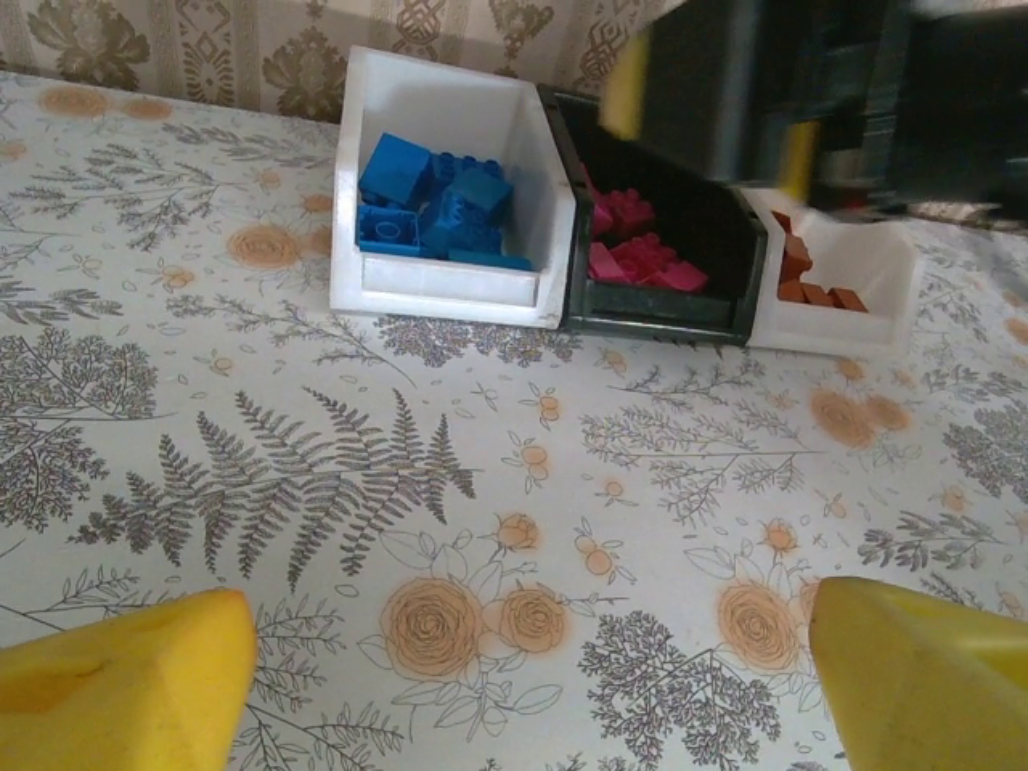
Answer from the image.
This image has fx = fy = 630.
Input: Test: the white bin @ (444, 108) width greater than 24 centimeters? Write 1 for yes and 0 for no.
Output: 0
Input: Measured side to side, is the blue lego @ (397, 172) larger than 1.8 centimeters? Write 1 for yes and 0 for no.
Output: 1
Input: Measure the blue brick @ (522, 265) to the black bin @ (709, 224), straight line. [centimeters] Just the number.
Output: 13.4
